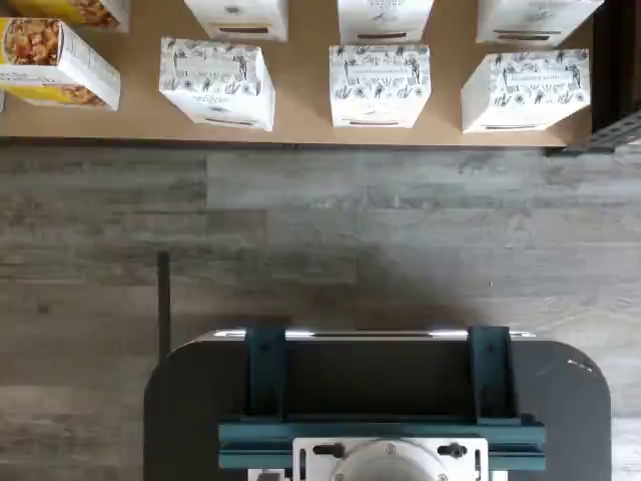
Looking at this photo, what's the depth of the point at (305, 379)?
[1] 0.64 meters
[2] 0.10 meters
[3] 0.18 meters
[4] 0.34 meters
[1]
The point at (254, 445) and the point at (234, 143): which of them is farther from the lens?
[1] the point at (234, 143)
[2] the point at (254, 445)
[1]
Give me the range from the camera to the point at (539, 371).
[1] 0.65 meters
[2] 0.30 meters
[1]
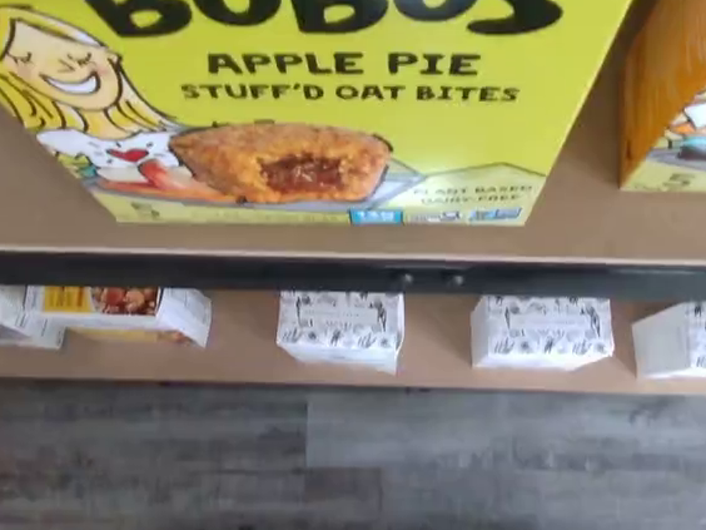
Looking at this photo, what's the depth of the point at (369, 400)?
[1] 0.98 meters
[2] 1.81 meters
[1]
The point at (419, 406) and the point at (314, 281): which of them is farther from the lens?
[1] the point at (314, 281)
[2] the point at (419, 406)
[2]
Give me the range from the camera to the point at (269, 109).
[1] 0.10 meters
[2] 0.20 meters
[2]
